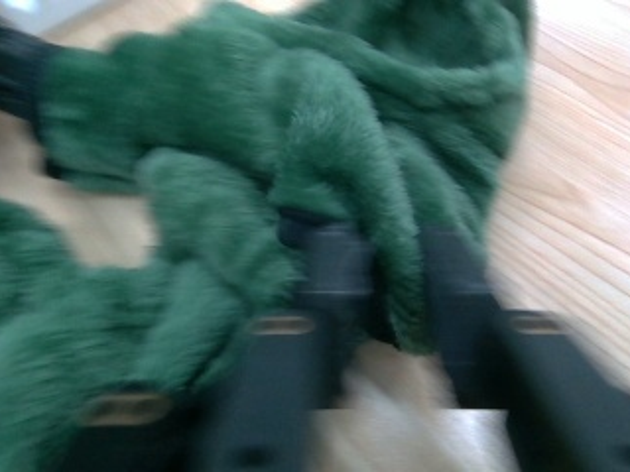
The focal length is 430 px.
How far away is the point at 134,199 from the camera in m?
0.176

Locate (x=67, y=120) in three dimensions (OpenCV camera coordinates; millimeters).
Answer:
(-84, -40, 154)

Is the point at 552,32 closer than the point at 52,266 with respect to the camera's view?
No

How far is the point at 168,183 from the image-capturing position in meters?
0.121

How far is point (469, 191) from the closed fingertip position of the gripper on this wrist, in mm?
33

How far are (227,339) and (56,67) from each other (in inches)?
4.56

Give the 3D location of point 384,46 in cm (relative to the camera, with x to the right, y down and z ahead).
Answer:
(2.5, -6.6, 14.7)

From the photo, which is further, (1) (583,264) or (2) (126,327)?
(1) (583,264)

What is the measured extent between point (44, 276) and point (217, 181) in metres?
0.056

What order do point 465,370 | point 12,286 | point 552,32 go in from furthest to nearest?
point 552,32 > point 12,286 > point 465,370

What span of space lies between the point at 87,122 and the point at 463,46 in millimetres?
130

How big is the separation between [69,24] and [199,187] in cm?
20.2

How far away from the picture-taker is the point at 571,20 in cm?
19.1

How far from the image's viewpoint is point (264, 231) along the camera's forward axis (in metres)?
0.106

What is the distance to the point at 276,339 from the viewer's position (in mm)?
66

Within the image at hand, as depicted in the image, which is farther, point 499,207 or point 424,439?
point 499,207

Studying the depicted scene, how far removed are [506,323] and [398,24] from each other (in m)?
0.120

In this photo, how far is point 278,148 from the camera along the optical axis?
0.375 feet

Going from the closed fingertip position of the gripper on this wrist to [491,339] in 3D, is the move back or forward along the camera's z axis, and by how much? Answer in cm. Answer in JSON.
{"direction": "back", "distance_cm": 4.4}

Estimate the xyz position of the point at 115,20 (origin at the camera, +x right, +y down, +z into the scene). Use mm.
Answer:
(-110, -120, 247)

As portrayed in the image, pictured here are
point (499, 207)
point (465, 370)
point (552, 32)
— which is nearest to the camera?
point (465, 370)

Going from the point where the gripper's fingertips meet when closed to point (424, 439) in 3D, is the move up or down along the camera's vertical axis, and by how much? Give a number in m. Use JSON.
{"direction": "down", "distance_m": 0.049}

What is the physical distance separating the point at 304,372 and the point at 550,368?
34mm

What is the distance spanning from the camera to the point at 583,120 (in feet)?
0.526

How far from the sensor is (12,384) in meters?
0.095

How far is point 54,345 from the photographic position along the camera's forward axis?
0.331ft

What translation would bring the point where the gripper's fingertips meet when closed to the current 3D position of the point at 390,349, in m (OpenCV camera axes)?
(0.003, 0.025, 0.008)
